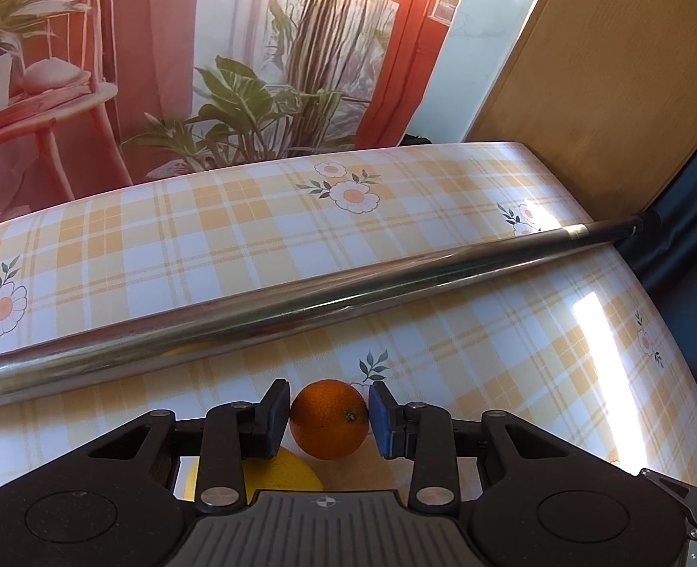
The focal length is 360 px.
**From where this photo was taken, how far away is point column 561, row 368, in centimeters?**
22.1 centimeters.

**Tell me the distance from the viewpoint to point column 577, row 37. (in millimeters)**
Estimated at 326 millimeters.

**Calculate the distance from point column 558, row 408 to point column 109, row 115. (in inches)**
About 23.3 inches apart.

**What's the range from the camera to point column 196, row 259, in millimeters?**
It's about 196 millimeters away.

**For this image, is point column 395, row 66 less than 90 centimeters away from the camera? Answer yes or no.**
yes

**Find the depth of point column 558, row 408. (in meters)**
Looks like 0.202 meters.

